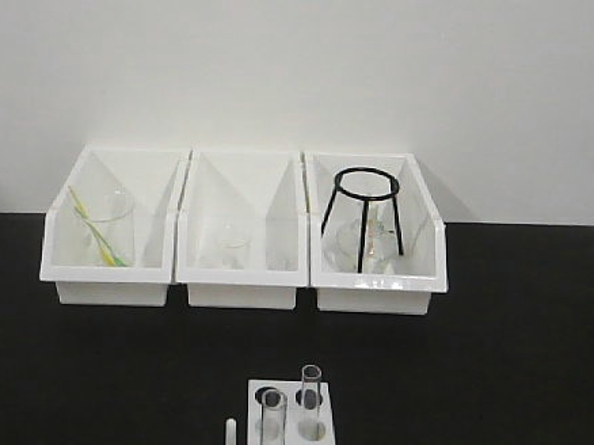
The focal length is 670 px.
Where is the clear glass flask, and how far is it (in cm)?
(380, 238), 86.1 cm
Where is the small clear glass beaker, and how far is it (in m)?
(232, 242), 0.926 m
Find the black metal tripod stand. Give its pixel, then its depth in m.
(395, 182), 0.938 m
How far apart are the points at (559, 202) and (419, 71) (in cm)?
29.9
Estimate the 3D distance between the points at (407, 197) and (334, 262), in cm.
13.5
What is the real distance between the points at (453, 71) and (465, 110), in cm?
6.1
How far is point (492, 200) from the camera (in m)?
0.987
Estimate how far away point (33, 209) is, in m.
1.011
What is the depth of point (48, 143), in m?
0.961
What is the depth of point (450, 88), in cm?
90.8
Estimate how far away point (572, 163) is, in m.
0.948
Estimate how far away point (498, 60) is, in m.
0.898
